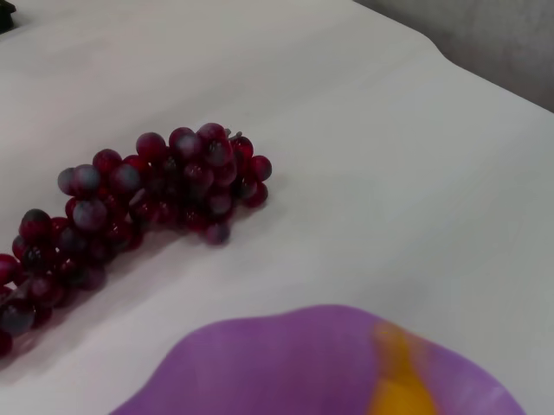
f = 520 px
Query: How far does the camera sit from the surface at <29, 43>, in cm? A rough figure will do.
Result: 51 cm
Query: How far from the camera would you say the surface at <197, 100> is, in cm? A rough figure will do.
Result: 46 cm
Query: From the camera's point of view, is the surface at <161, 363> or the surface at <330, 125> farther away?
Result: the surface at <330, 125>
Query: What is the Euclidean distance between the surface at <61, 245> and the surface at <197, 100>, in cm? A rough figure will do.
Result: 20 cm
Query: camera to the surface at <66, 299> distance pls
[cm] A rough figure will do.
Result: 32 cm
